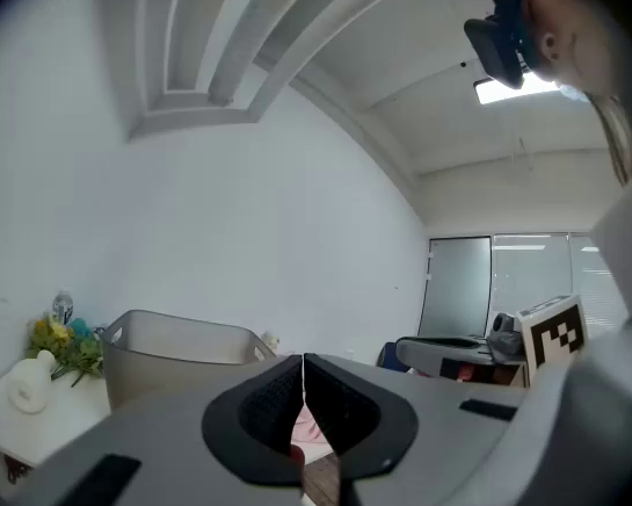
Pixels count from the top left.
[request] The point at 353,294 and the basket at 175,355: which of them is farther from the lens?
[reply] the point at 353,294
